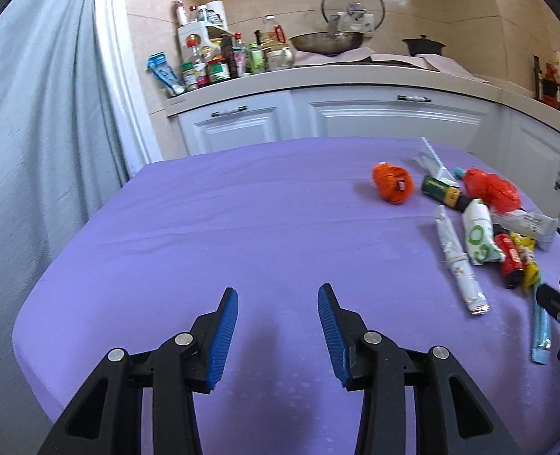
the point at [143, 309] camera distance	0.175 m
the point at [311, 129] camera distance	0.696 m
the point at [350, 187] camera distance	0.290 m
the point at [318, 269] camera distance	0.188 m
